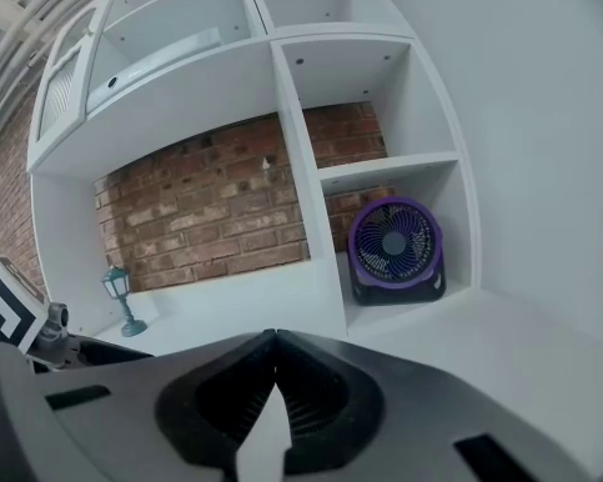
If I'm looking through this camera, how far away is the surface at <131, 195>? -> About 52.0 centimetres from the camera.
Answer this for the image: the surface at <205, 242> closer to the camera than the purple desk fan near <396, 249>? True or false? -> false
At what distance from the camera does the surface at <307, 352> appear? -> Looks like 8.0 centimetres.
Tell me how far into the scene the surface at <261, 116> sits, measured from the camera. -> The camera is 54.3 centimetres from the surface at <261, 116>.
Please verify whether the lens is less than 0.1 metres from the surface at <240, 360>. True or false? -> true
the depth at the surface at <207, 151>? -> About 53.8 centimetres from the camera.
